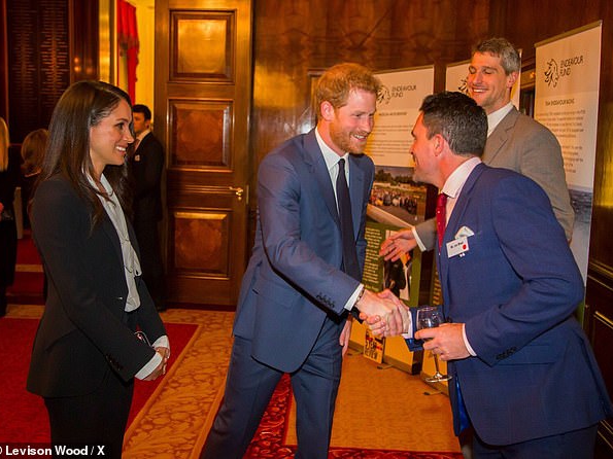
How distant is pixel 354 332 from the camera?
19.0 feet

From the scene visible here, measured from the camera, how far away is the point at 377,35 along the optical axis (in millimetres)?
6434

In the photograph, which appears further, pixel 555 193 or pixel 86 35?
pixel 86 35

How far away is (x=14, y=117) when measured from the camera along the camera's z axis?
9.69m

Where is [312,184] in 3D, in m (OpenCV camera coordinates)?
(0.02, -0.17, 2.61)

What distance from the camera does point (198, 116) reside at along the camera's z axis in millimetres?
6711

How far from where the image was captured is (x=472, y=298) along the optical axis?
1952 mm

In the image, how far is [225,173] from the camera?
6.76 m

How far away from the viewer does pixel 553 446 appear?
1884 millimetres

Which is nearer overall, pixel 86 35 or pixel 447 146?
pixel 447 146

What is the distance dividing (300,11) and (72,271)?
16.7 ft

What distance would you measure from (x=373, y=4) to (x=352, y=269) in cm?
431

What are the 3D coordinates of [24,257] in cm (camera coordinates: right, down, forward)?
(-376, 38, 921)

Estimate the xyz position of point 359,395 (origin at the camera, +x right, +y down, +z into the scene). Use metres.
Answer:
(0.36, 1.13, 4.66)

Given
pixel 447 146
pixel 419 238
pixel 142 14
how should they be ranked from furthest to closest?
1. pixel 142 14
2. pixel 419 238
3. pixel 447 146

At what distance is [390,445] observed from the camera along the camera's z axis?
383 cm

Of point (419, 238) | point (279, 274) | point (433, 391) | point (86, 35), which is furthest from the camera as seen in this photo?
point (86, 35)

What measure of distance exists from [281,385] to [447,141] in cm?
315

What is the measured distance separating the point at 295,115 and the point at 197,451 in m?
3.84

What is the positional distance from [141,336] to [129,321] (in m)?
0.08

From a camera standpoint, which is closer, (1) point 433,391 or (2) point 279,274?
(2) point 279,274

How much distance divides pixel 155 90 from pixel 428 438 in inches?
170

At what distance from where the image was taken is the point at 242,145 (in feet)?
21.9
